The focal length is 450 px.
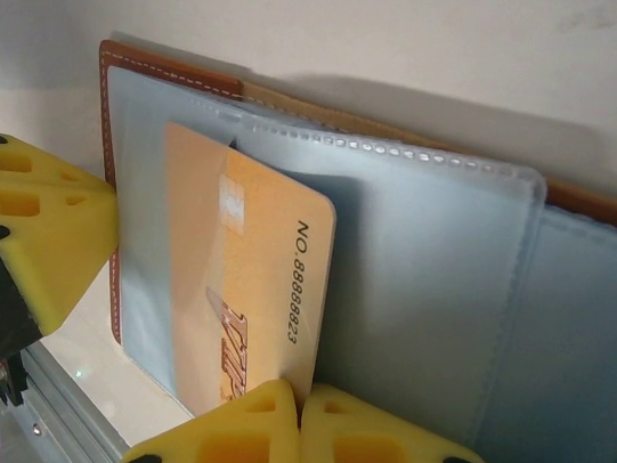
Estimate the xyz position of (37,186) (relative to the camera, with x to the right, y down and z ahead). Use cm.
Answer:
(-7.2, -1.2, 11.6)

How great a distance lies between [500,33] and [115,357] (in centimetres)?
18.2

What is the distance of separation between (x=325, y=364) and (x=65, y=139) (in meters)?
0.130

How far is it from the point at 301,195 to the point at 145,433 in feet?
0.529

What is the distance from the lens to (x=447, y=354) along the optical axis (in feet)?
0.230

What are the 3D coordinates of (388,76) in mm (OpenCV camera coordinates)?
(13, -25, 72)

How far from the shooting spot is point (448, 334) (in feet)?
0.226

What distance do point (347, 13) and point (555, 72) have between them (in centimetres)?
3.4

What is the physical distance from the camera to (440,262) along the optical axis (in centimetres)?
6.6

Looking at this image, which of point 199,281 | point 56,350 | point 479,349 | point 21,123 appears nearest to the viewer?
point 479,349

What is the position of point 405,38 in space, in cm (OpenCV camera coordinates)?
(1.5, -2.9, 6.9)

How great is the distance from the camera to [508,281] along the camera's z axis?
0.061m

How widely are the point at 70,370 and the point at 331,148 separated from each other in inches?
8.98

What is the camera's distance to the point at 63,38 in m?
0.141

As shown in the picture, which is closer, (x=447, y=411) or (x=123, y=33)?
(x=447, y=411)

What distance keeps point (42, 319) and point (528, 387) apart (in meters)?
0.113

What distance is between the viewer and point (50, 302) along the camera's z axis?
0.113 m

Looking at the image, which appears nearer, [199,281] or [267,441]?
[267,441]

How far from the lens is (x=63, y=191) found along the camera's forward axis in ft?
0.392

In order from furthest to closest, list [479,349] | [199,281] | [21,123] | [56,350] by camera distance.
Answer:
[56,350] → [21,123] → [199,281] → [479,349]

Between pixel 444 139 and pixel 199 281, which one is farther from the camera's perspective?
pixel 199 281

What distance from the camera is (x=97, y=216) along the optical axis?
0.122m

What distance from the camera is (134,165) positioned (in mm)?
116
